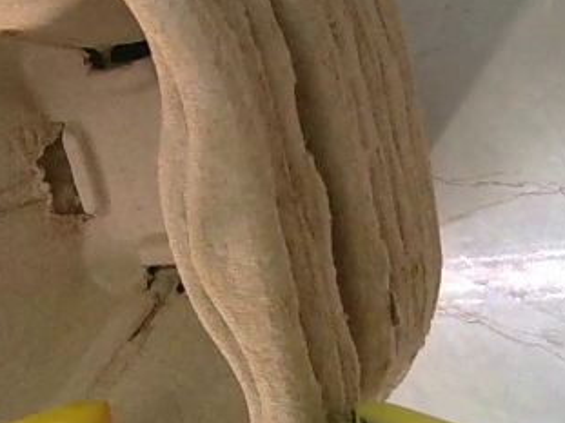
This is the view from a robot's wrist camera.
nearer of pixel (151, 358) and pixel (297, 175) - pixel (297, 175)
pixel (453, 60) z distance from camera - 14.7cm
3D distance between pixel (106, 220) and pixel (453, 60) - 7.9cm
pixel (442, 95) → pixel (80, 49) length - 7.4cm
